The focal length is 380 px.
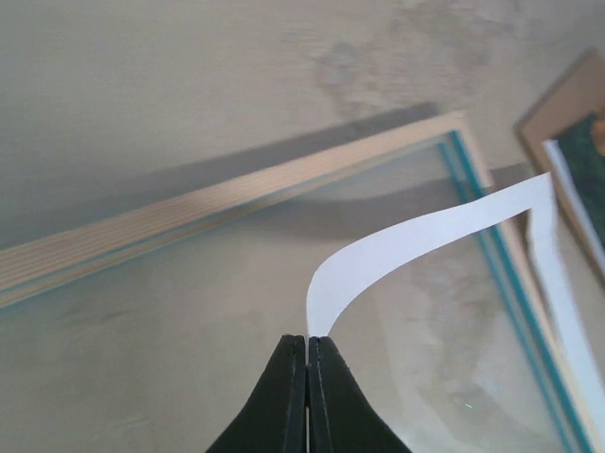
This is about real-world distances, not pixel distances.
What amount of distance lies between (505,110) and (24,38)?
1.317 feet

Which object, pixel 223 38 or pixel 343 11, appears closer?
pixel 223 38

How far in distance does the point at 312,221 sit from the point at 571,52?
1.639 feet

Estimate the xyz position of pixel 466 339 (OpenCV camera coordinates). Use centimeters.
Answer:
(12.6, 8.7, 28.6)

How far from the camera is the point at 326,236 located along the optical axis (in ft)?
0.791

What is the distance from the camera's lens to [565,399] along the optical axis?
33.1cm

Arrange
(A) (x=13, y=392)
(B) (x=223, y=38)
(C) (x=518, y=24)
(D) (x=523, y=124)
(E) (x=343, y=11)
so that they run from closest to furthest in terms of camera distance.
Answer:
(A) (x=13, y=392) < (B) (x=223, y=38) < (E) (x=343, y=11) < (D) (x=523, y=124) < (C) (x=518, y=24)

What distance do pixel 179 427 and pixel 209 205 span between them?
0.108 m

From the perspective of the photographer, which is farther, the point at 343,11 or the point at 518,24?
the point at 518,24

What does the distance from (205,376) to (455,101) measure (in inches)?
12.20

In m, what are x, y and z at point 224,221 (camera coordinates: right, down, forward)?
(-0.043, -0.003, 0.209)

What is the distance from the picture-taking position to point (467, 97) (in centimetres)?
35.4

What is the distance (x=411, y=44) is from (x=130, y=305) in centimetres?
30.6

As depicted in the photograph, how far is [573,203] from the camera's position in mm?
412

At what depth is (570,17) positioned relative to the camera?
51.9cm

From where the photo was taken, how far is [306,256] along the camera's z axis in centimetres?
23.1

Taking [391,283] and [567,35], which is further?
[567,35]

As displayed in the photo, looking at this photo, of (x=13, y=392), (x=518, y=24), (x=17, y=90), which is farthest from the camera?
(x=518, y=24)

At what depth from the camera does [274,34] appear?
25.4 centimetres

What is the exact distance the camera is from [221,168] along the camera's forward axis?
0.215 meters

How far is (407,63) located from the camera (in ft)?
1.045

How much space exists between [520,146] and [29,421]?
43.9cm

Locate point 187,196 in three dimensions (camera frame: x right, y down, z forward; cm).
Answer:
(-5.7, -1.5, 18.4)
